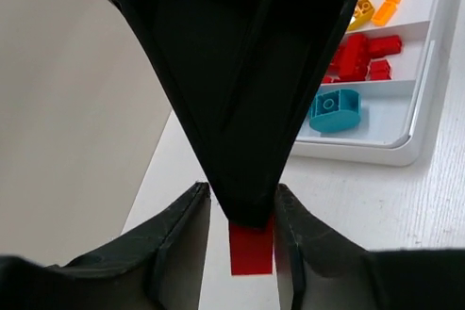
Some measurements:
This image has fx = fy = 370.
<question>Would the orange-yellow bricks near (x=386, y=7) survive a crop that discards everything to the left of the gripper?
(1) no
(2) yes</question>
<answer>(2) yes</answer>
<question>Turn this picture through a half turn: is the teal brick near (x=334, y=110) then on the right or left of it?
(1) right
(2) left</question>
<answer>(2) left</answer>
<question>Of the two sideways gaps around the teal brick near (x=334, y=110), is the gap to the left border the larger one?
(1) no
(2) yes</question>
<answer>(2) yes</answer>
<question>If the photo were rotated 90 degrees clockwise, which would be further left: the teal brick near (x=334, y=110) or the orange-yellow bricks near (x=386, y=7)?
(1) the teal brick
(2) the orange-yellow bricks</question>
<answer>(1) the teal brick</answer>
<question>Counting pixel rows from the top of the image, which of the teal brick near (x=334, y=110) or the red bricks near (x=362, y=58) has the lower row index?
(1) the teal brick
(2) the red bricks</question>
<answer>(2) the red bricks</answer>
